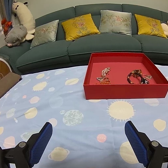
I'd like the distance from the camera to the red tray at <126, 91>. In inches, please. No need to be exact. Answer in JSON.

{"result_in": 9}

Camera-to-blue tablecloth at <71, 100> range in inches? No need to be exact. Answer in JSON.

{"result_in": 11}

Tell me the distance from the viewpoint to pixel <131, 79>. In inches, please. No need to be exact. Answer in JSON.

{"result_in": 13}

Estimate the distance from the camera to the green sofa at <104, 43>. In inches, please. No need to be exact. Answer in JSON.

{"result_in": 35}

I'd like to know which is nearer the camera: pixel <152, 37> or pixel <151, 119>. Answer in JSON.

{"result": "pixel <151, 119>"}

Which is nearest the camera out of pixel <22, 42> and pixel <57, 83>? Answer in JSON.

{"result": "pixel <57, 83>"}

